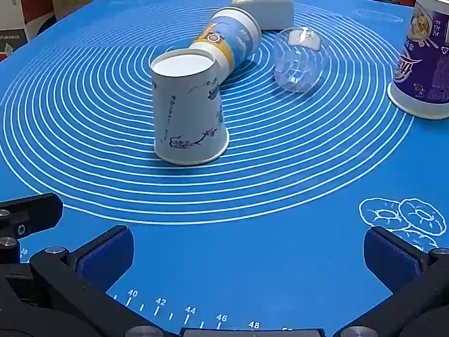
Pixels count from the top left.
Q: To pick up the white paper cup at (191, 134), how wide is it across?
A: About 54 millimeters
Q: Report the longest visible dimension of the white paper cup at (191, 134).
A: About 95 millimeters
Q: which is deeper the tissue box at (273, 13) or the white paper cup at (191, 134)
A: The tissue box
